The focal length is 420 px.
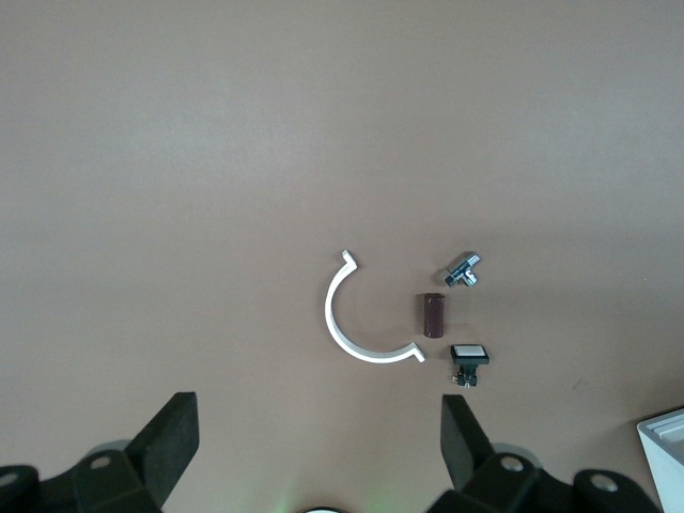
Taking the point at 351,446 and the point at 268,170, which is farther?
the point at 351,446

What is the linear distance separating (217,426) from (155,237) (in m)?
0.321

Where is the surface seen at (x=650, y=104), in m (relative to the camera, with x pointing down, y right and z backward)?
(-0.211, 0.410, -0.552)

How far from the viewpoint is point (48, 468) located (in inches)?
27.72

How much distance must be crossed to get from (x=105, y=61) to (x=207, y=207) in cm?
24.3

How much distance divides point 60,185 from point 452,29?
601 mm

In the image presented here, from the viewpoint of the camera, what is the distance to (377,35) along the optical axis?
551 mm

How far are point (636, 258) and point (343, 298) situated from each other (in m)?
0.428

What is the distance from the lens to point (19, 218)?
0.622 metres

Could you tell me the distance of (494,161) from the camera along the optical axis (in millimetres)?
576

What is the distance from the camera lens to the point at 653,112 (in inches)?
21.82

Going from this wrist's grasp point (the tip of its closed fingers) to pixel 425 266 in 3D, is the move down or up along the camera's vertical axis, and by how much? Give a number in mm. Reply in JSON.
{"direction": "up", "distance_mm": 54}

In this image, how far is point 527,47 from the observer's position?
546 millimetres

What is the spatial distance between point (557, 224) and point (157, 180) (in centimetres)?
58.0

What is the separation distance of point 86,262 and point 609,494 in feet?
2.325

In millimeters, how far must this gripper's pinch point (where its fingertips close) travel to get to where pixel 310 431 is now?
550

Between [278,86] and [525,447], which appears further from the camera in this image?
[525,447]

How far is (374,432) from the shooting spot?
0.664m

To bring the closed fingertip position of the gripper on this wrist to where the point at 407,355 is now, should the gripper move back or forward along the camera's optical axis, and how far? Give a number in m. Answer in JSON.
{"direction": "forward", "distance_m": 0.448}

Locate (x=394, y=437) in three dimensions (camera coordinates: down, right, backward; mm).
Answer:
(284, 80, -664)

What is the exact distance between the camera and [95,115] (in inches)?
23.13

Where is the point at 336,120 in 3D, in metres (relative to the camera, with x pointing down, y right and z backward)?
(-0.196, -0.013, -0.574)

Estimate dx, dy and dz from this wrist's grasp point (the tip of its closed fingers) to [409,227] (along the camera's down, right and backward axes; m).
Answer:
(-0.111, 0.103, -0.434)

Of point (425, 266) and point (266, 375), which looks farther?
point (266, 375)

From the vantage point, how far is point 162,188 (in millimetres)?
604
